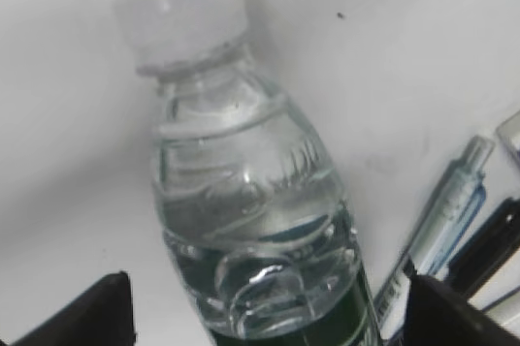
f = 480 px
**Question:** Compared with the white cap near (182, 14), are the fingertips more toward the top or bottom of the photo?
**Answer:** bottom

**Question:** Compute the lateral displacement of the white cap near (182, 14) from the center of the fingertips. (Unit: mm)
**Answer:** left 26 millimeters

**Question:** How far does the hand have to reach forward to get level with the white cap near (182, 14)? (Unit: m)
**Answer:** 0.058 meters

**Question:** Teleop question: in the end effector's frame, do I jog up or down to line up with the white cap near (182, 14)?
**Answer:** up

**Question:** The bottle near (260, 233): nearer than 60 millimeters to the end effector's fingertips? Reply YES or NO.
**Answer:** YES

